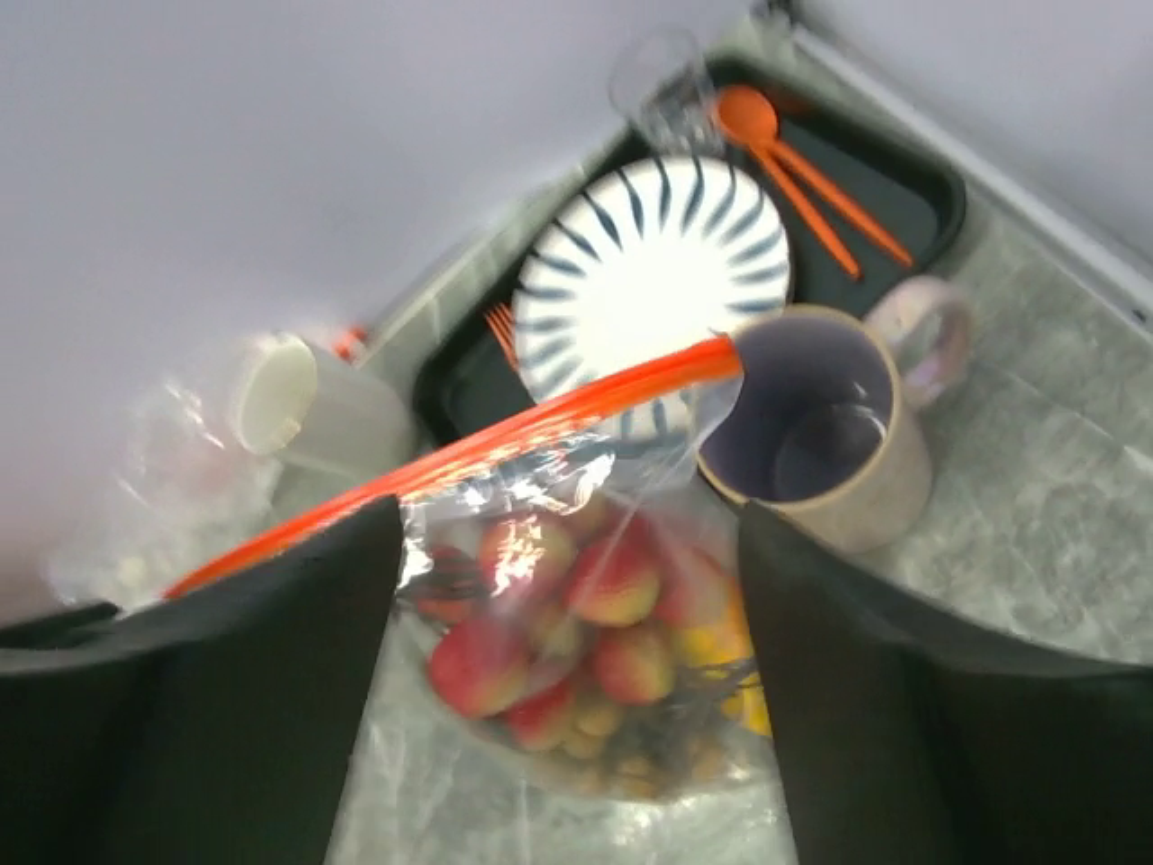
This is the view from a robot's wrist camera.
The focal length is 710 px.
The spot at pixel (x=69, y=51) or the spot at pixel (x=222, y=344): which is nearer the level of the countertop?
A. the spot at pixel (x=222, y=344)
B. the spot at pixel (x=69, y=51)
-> A
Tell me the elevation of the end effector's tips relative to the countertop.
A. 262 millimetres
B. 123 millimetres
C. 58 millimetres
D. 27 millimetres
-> A
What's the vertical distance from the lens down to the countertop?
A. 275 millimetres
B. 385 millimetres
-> B
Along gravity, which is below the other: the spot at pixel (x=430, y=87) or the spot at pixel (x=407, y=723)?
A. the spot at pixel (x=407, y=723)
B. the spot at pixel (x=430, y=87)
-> A
